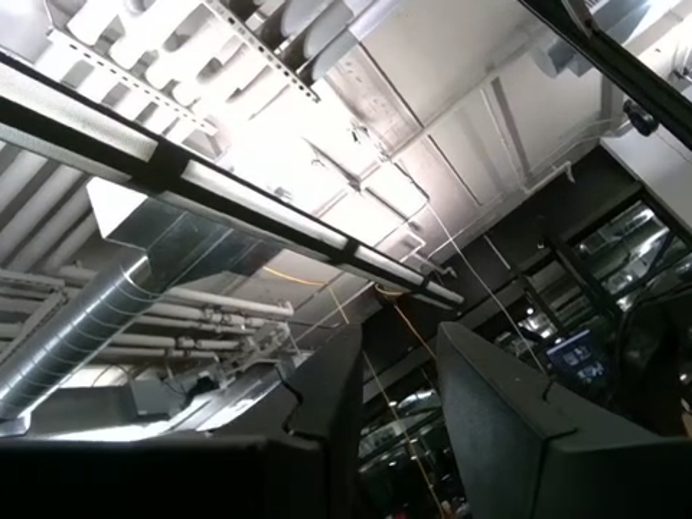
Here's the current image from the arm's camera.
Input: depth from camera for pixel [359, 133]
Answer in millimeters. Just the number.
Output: 3121
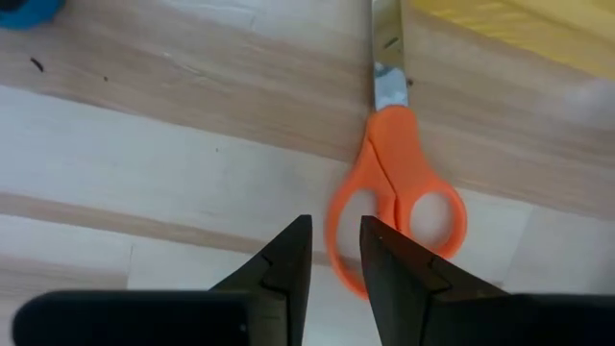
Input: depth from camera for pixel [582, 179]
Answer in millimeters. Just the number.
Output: 132
